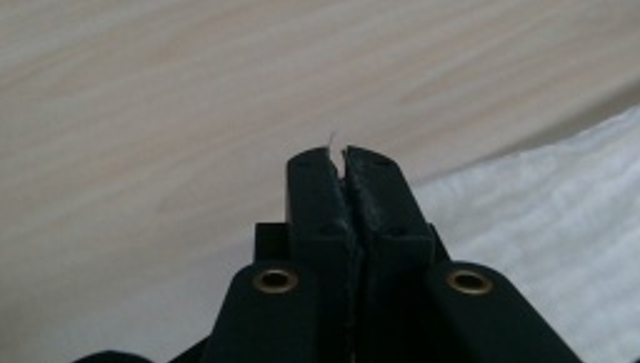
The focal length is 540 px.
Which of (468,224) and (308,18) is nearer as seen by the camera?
(468,224)

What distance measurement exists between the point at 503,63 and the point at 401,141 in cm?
6.0

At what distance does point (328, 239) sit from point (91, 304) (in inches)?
4.55

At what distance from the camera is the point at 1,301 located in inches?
6.53

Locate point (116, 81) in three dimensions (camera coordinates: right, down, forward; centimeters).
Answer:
(-8.2, -4.0, 21.2)

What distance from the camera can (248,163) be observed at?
0.196 metres

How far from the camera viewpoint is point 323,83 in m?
0.216

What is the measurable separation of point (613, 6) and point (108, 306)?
243 millimetres

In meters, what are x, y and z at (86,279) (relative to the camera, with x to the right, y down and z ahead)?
(-0.075, 0.031, 0.171)

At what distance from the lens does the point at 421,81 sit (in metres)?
0.219

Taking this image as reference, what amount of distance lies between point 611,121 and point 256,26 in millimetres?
147

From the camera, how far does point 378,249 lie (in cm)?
8.1

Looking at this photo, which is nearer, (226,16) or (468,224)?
(468,224)

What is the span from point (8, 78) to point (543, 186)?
0.210 metres

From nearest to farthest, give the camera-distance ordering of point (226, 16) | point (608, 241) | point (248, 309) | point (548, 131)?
point (248, 309)
point (608, 241)
point (548, 131)
point (226, 16)

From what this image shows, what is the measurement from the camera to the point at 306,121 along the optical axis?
206 millimetres

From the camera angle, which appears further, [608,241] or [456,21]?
[456,21]

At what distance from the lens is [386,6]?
0.241 meters

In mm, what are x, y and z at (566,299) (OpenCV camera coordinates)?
(77, 37, 176)

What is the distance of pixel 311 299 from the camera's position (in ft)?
0.231

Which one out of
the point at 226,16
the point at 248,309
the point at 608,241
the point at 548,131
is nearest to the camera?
the point at 248,309

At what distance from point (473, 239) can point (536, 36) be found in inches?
4.10

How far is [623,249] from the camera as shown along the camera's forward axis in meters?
0.186
